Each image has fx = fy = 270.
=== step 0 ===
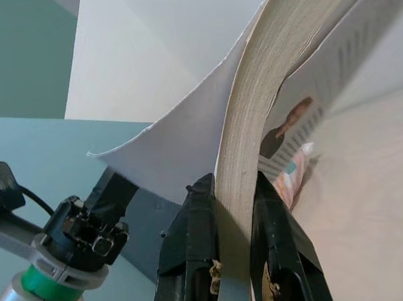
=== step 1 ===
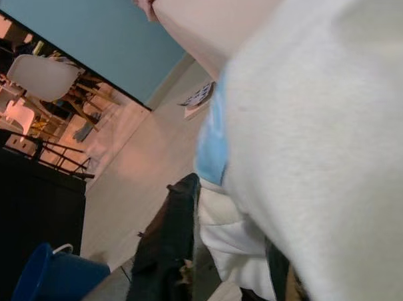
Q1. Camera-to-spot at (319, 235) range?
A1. approximately 6.6 cm

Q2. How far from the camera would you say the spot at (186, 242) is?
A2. approximately 7.1 cm

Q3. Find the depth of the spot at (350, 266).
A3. approximately 6.1 cm

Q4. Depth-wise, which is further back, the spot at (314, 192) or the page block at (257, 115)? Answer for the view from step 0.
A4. the spot at (314, 192)

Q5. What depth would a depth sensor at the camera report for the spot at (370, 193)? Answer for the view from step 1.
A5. approximately 6.5 cm

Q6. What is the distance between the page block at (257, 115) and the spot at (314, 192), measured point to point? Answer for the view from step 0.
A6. approximately 85.0 cm

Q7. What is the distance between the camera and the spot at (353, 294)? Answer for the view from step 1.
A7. approximately 6.0 cm

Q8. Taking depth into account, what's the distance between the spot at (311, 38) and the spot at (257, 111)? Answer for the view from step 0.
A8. approximately 3.1 cm

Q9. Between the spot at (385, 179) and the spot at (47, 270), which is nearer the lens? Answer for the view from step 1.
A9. the spot at (385, 179)

